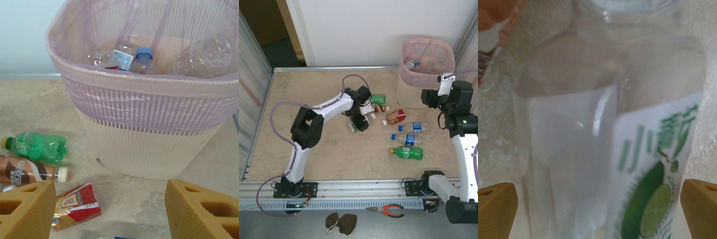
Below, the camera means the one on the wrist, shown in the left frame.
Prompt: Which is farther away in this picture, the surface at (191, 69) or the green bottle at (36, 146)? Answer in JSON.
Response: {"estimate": "green bottle at (36, 146)"}

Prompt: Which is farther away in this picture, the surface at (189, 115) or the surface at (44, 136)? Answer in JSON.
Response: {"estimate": "surface at (44, 136)"}

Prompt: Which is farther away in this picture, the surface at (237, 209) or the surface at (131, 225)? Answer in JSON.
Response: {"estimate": "surface at (131, 225)"}

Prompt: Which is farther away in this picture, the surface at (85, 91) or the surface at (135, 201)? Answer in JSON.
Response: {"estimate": "surface at (135, 201)"}

